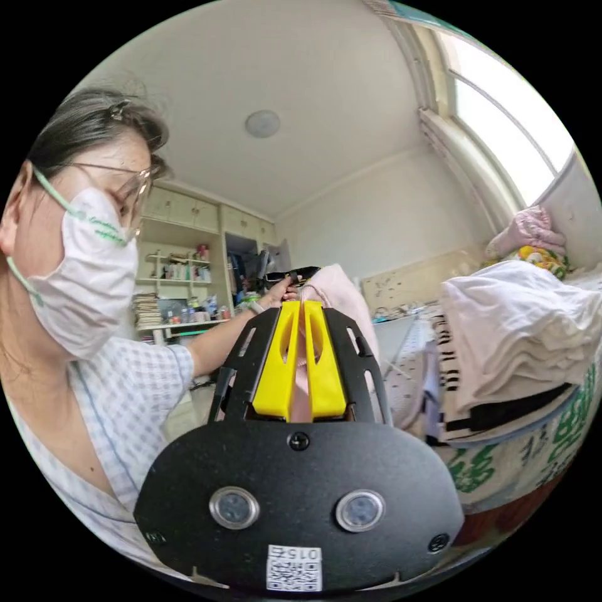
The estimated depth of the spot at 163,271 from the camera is 2.38 metres.
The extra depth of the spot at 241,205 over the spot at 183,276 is 0.60 metres.
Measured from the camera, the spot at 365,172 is 2.68 metres away.
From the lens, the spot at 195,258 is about 2.85 metres away.
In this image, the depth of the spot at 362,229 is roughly 2.82 metres.
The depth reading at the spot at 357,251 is 2.89 metres.
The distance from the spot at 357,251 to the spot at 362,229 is 0.40 metres.
